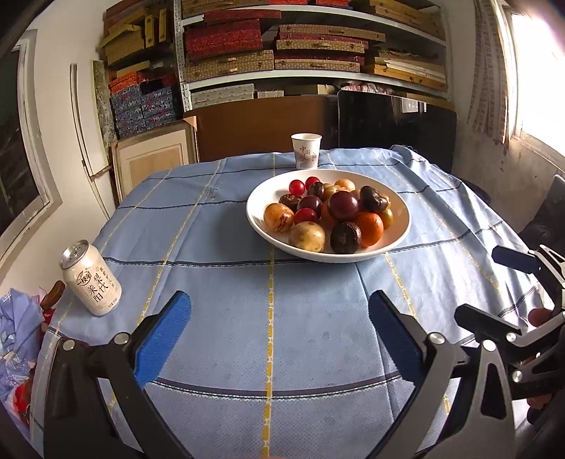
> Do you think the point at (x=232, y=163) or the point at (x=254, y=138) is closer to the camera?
the point at (x=232, y=163)
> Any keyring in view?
nope
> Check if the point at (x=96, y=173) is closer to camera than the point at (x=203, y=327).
nope
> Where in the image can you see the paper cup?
(x=305, y=151)
